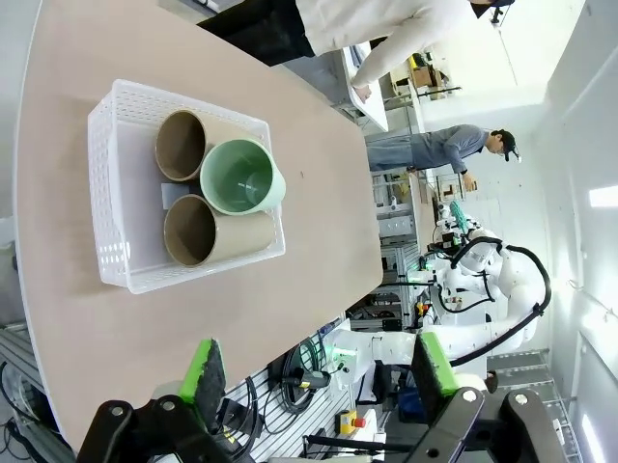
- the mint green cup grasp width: 8.9cm.
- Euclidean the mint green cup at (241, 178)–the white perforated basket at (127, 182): 14.0cm.
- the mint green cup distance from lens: 41.5cm.
